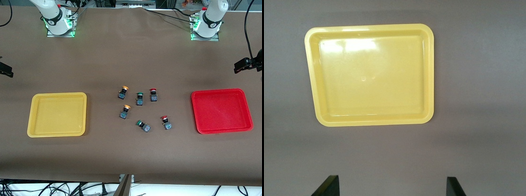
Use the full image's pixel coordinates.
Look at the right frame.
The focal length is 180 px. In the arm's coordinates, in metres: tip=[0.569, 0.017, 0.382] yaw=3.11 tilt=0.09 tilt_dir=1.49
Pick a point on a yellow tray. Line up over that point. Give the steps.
Yellow tray: at (370, 75)
Spot straight below the gripper: (402, 106)
Error right in the picture: about -0.089 m
Error up in the picture: about 0.092 m
Picture right, in the arm's axes = (cos(yaw), sin(yaw)) = (cos(3.11), sin(3.11)) = (-1.000, 0.032)
Picture up, in the arm's axes = (-sin(yaw), cos(yaw)) = (-0.032, -1.000)
Move = error right * picture right + error up * picture up = -0.089 * (-1.000, 0.032) + 0.092 * (-0.032, -1.000) = (0.086, -0.095) m
Goal = tip + move = (0.569, 0.017) + (0.086, -0.095) = (0.655, -0.078) m
Length of the move = sqrt(0.086^2 + (-0.095)^2) = 0.128 m
Already lined up (within 0.02 m)? 0.128 >= 0.02, so no
